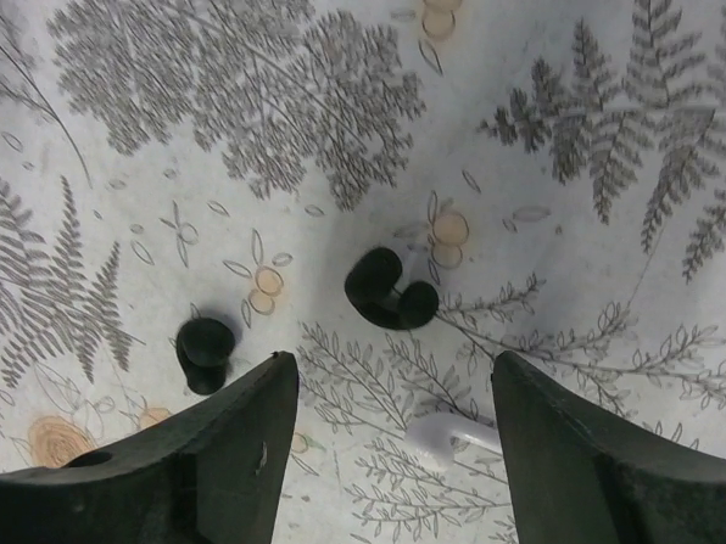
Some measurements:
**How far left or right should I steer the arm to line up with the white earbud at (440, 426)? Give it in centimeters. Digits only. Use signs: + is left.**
-1.4

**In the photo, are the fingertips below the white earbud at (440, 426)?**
no

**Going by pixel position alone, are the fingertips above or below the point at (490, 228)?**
below

